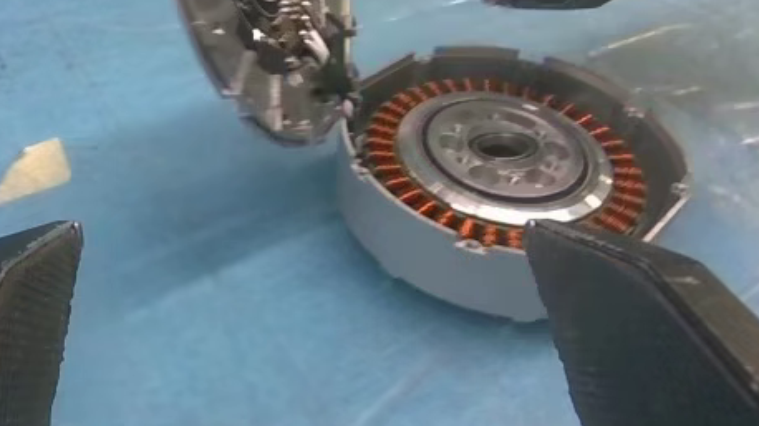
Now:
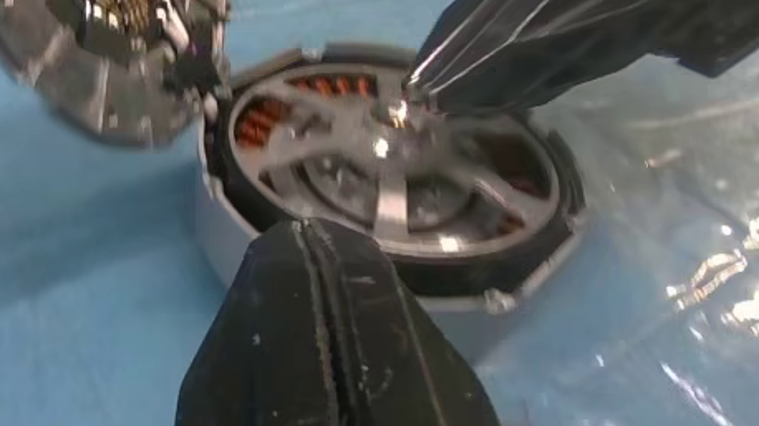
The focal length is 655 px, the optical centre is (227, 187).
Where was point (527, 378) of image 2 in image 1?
hidden
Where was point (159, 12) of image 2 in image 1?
[302, 32]
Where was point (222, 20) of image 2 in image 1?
[349, 34]
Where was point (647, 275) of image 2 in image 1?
[751, 235]
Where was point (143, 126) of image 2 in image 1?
[304, 126]
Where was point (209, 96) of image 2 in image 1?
[346, 100]
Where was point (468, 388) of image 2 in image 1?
on the gripper
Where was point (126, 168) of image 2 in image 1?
[268, 166]
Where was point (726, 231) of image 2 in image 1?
out of view
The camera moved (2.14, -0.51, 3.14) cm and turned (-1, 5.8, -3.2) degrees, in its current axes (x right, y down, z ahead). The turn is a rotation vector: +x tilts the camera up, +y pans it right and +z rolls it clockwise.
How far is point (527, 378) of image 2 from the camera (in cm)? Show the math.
Same point in image 1: hidden, so can't triangulate
Depth ≈ 15.2 cm
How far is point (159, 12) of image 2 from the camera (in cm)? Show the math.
Same point in image 1: (302, 32)
Lens distortion: small
Without the rotation = (302, 32) rotated by (1, -5.8, 3.2) degrees = (244, 24)
Disparity in x = 244 - 159 = 85 px
Pixels from centre = 244 - 227 = 17 px
Depth = (focal length * move right - pixels from centre * move ahead) / disparity = (655 * 2.14 - 17 * 3.14) / 85 = (1401.7 - 53.38) / 85 = 1348.32 / 85 = 15.9 cm
